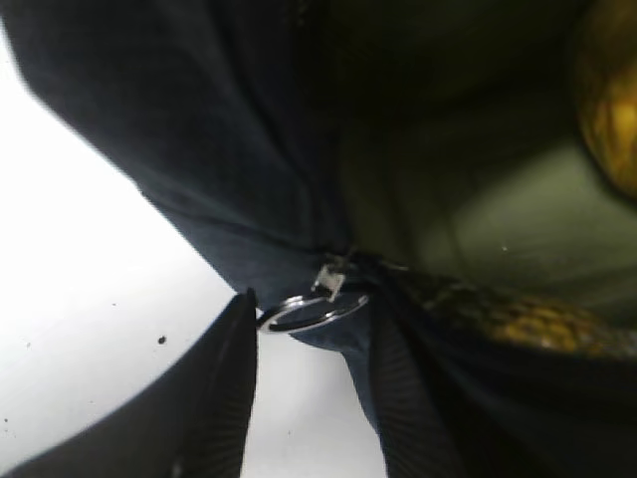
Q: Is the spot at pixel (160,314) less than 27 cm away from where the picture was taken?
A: Yes
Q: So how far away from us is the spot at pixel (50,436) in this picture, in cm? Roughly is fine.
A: 18 cm
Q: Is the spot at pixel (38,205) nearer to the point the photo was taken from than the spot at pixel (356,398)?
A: No
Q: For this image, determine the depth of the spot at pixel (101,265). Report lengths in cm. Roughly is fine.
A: 20 cm
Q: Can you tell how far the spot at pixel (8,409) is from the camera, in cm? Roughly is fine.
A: 18 cm
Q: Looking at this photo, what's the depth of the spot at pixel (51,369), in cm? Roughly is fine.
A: 19 cm
